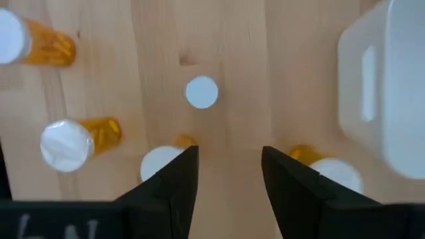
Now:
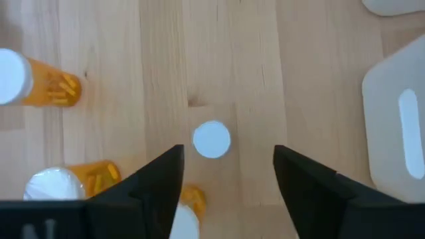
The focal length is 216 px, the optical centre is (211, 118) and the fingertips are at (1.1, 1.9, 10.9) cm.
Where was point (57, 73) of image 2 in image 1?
[51, 34]
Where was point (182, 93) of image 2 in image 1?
[173, 53]
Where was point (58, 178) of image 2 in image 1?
[69, 130]
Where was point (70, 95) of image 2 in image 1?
[65, 55]
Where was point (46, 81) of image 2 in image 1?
[43, 41]
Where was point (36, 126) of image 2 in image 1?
[36, 85]
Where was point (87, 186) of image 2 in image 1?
[93, 136]
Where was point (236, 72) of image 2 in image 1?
[223, 31]
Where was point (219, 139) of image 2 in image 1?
[209, 91]
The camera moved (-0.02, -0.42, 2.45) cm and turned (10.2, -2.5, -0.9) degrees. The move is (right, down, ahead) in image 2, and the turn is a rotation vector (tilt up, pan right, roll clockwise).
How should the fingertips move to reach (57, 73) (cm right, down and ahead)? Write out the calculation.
Match in image 1: (51, 34)
Lens distortion: small
Without the rotation = (51, 34) rotated by (-10.2, 2.5, 0.9) degrees = (74, 75)
Disparity in x = 74 − 57 = 17 px
Pixels from centre = 74 − 211 = -137 px
Depth = (focal length × move right − pixels from centre × move ahead) / disparity = (216 × (-0.02) − (-137) × 2.45) / 17 = (-4.32 − (-335.65)) / 17 = 331.33 / 17 = 19.5 cm
Right of the camera ≈ -14.1 cm
Down from the camera ≈ -4.1 cm
From the fingertips = (right, down, depth) − fingertips = (-14.1, -4.1, 19.5) − (1.1, 1.9, 10.9) = (-15.2, -6.0, 8.6) cm
Would closing now pinch that exact spot? no
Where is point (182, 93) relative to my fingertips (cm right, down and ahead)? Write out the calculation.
Match in image 1: (173, 53)
Lens distortion: small
Without the rotation = (173, 53) rotated by (-10.2, 2.5, 0.9) degrees = (185, 93)
Disparity in x = 185 − 182 = 3 px, too small to triangulate
Depth by eye ≈ 21.6 cm
Right of the camera = (x − centre x) × depth / focal length = (182 − 211) × 21.6 / 216 = -2.9 cm
Down from the camera = (y − centre y) × depth / focal length = (93 − 118) × 21.6 / 216 = -2.5 cm
From the fingertips = (right, down, depth) − fingertips = (-2.9, -2.5, 21.6) − (1.1, 1.9, 10.9) = (-4.0, -4.4, 10.7) cm
Would closing now pinch that exact spot? no
